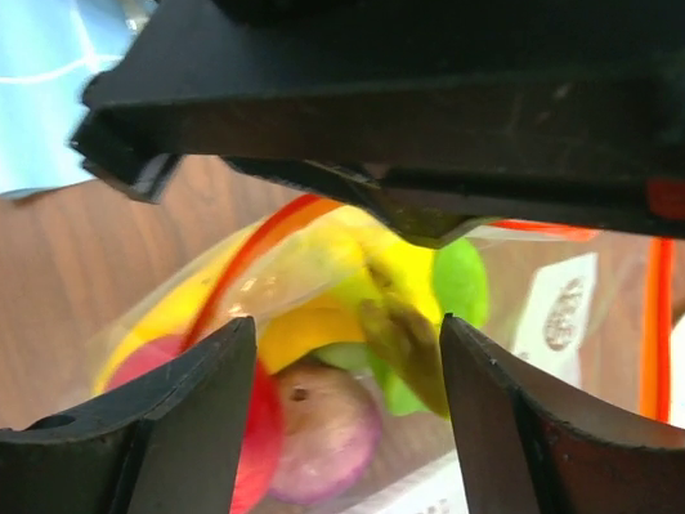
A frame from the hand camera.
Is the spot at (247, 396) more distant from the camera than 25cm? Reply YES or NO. NO.
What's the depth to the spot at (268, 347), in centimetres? 21.0cm.
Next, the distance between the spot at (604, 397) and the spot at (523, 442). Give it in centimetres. 38.4cm.
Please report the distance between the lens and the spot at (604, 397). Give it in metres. 0.404m.
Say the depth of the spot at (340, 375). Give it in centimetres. 27.2cm.
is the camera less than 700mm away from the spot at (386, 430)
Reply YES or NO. YES.
